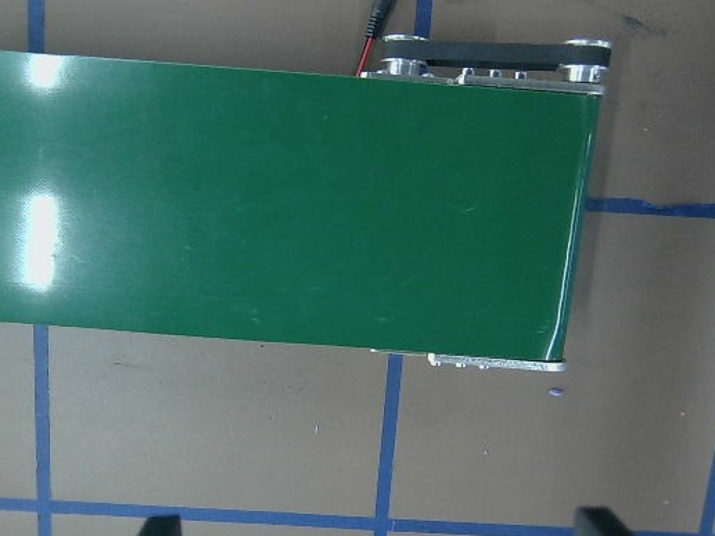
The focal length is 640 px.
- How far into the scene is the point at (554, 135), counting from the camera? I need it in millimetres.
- 354 millimetres, roughly.
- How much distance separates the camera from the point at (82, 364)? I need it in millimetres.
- About 433 millimetres.
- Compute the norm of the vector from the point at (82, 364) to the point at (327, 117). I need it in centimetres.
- roughly 24.4 centimetres
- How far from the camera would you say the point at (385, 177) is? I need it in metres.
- It's 0.354 metres away.
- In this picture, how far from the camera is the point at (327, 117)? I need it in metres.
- Close to 0.347 metres.
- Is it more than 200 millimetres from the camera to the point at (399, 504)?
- Yes
